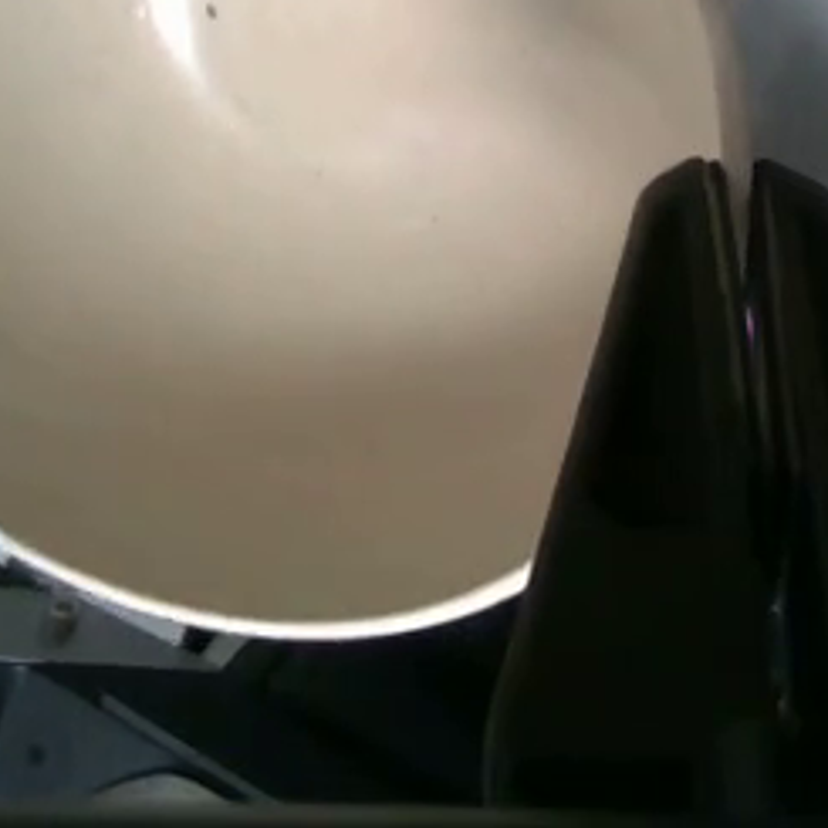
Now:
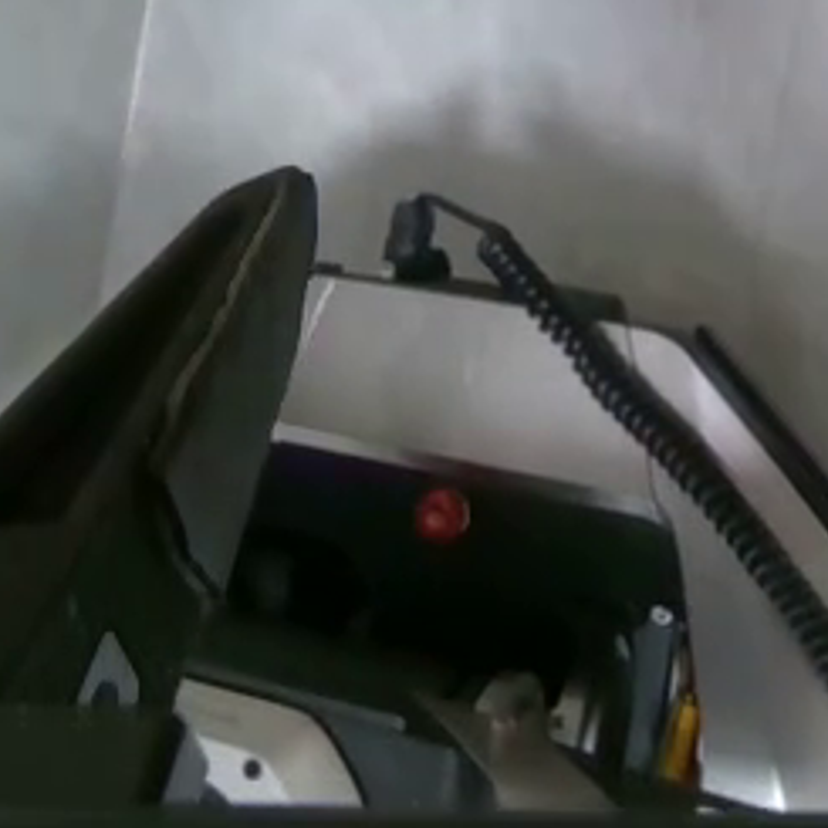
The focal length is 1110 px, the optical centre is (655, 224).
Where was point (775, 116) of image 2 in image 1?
out of view
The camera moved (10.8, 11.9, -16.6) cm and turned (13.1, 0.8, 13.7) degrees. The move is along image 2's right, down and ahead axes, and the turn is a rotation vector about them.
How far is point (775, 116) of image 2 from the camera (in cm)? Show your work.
In image 1: out of view, so can't triangulate
Estimated depth ~ 79.3 cm
